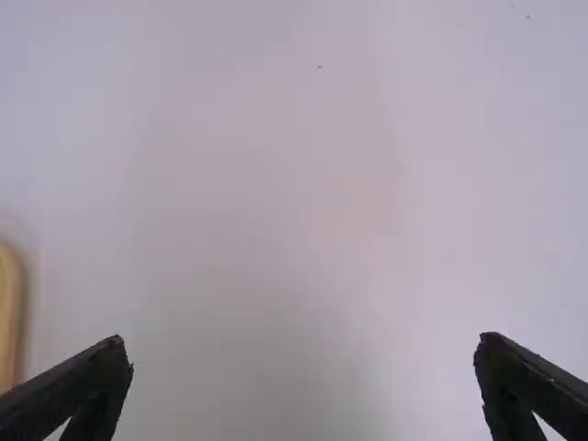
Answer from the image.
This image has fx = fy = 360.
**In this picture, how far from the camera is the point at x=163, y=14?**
0.231 m

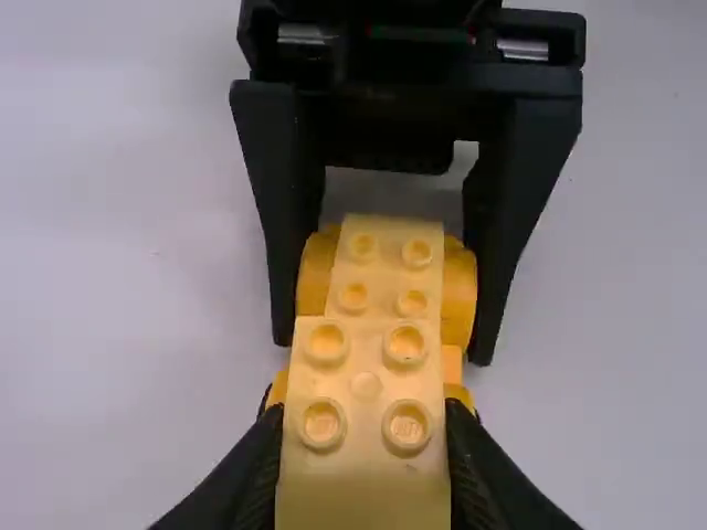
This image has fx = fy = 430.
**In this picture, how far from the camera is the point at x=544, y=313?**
0.163 m

